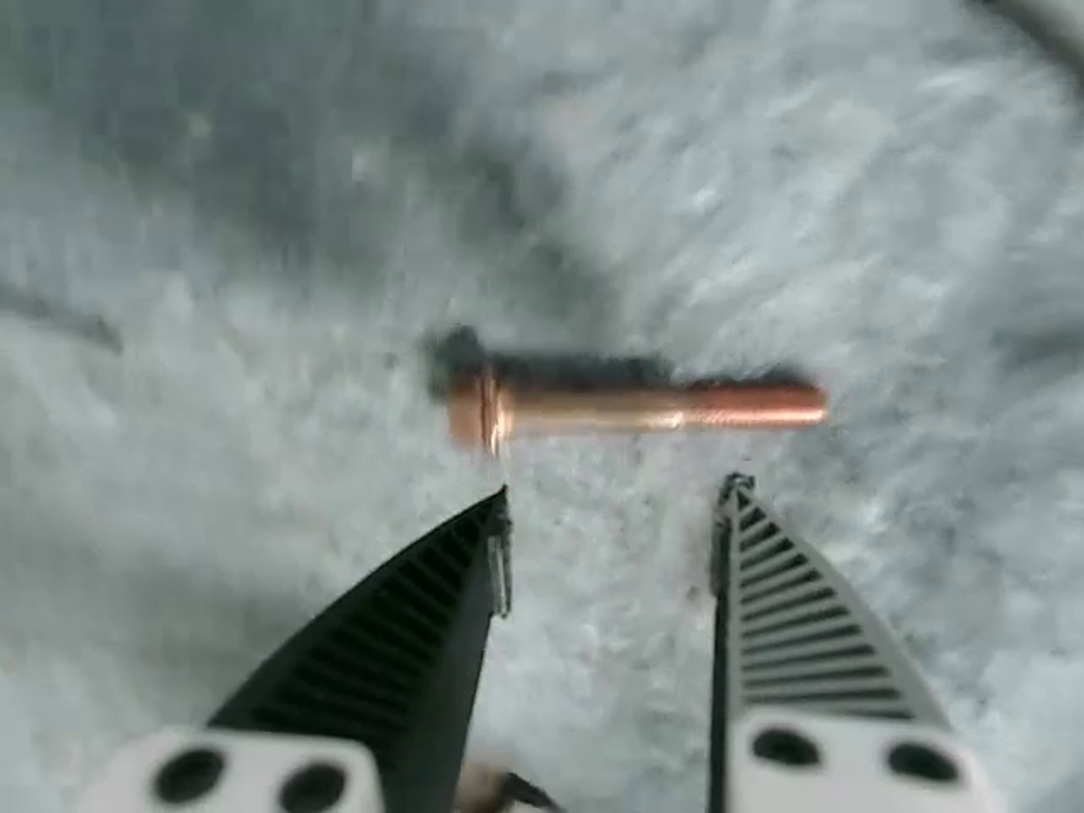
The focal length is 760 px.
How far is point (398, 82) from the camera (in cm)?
14.1
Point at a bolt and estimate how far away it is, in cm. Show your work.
Position in the image: (636, 409)
Endpoints: (449, 410), (804, 427)
Apparent size = √((804 - 449)² + (427 - 410)²) = 355 px
True size ≈ 7.5 cm
Distance = focal length · true size / apparent size = 760 · 7.5 / 355 = 16.1 cm
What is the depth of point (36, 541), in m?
0.19
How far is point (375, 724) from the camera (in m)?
0.09
